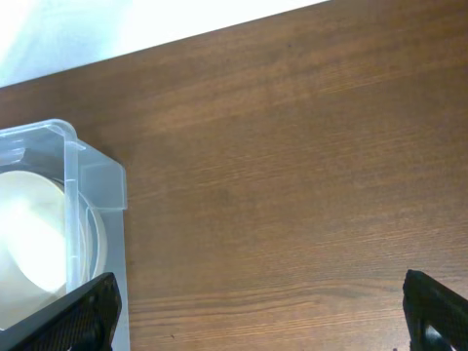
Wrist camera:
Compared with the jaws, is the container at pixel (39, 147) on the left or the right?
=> Left.
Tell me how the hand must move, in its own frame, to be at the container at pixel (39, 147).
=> 10.8 in left; 2.5 in down; 11.8 in forward.
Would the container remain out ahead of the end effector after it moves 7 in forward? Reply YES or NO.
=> YES.
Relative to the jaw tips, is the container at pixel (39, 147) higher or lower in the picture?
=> Higher.
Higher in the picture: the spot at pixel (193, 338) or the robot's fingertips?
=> The robot's fingertips.
